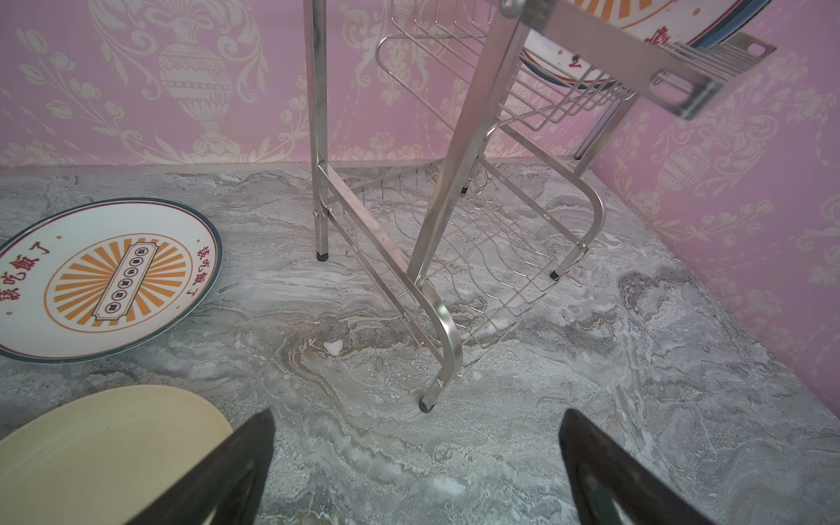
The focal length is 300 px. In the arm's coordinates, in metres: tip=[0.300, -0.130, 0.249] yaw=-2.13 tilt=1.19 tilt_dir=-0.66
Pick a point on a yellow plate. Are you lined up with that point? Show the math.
Yellow plate: pixel (89, 463)
Spot straight below the gripper: (352, 492)
Error right in the image ~ -0.216 m
Error up in the image ~ 0.015 m
Image right, in the arm's axes = (cos(yaw), sin(yaw)) = (cos(-2.13), sin(-2.13)) = (-0.531, -0.848)
Image up, in the arm's axes = (-sin(yaw), cos(yaw)) = (0.848, -0.531)
Move = error right * image right + error up * image up = -0.216 * (-0.531, -0.848) + 0.015 * (0.848, -0.531) = (0.127, 0.175) m
New position = tip + move = (0.300, -0.130) + (0.127, 0.175) = (0.427, 0.045) m
Length of the move = sqrt(0.127**2 + 0.175**2) = 0.216 m
Lined up (within 0.02 m)? 0.216 >= 0.02, so no
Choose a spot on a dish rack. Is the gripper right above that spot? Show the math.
Dish rack: pixel (459, 243)
Spot straight below the gripper: (352, 492)
Error right in the image ~ 0.135 m
Error up in the image ~ 0.321 m
Image right, in the arm's axes = (cos(yaw), sin(yaw)) = (cos(-2.13), sin(-2.13)) = (-0.531, -0.848)
Image up, in the arm's axes = (-sin(yaw), cos(yaw)) = (0.848, -0.531)
Move = error right * image right + error up * image up = 0.135 * (-0.531, -0.848) + 0.321 * (0.848, -0.531) = (0.201, -0.285) m
New position = tip + move = (0.300, -0.130) + (0.201, -0.285) = (0.501, -0.415) m
Length of the move = sqrt(0.201**2 + (-0.285)**2) = 0.349 m
Lined up (within 0.02 m)? 0.349 >= 0.02, so no
